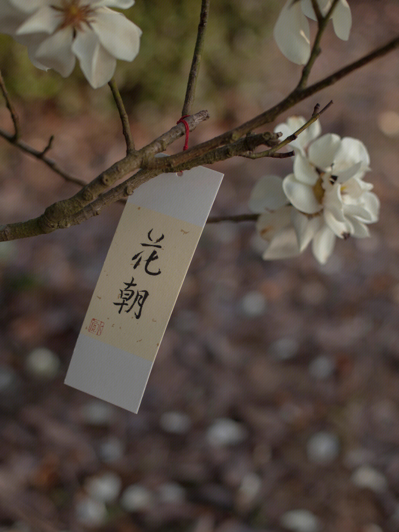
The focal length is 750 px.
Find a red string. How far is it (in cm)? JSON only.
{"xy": [186, 130], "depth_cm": 42.3}
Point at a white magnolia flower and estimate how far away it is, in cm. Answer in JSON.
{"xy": [316, 195], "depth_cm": 48.2}
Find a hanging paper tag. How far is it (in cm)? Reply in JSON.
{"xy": [141, 285], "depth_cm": 44.7}
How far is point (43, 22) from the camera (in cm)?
37.5
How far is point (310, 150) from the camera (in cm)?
48.8
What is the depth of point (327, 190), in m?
0.473
